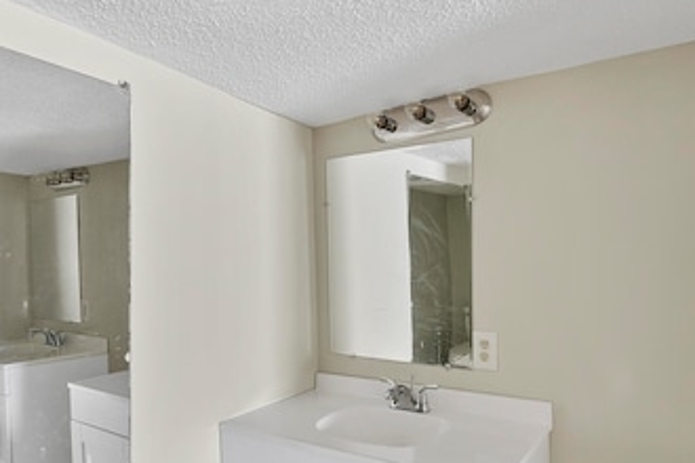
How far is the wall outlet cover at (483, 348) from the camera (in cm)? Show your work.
Endpoints: (485, 331), (485, 370)
Physical size ≈ 13.7 cm
Apparent size = 370 − 331 = 39 px
Focal length ≈ 470 px
Distance = focal length × physical size / apparent size = 470 × 13.7 / 39 = 165.1 cm
